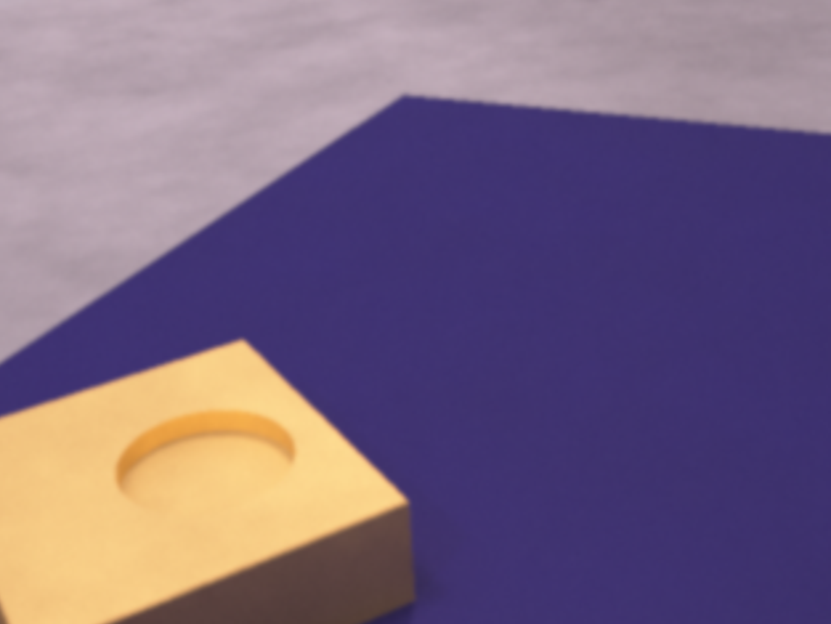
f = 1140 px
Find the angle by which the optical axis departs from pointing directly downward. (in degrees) 62
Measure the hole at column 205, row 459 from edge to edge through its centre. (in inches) 1.6
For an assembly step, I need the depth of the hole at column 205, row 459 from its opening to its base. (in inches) 0.2
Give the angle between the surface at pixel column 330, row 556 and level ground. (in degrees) 90
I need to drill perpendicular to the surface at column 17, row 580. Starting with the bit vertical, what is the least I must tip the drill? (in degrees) 0
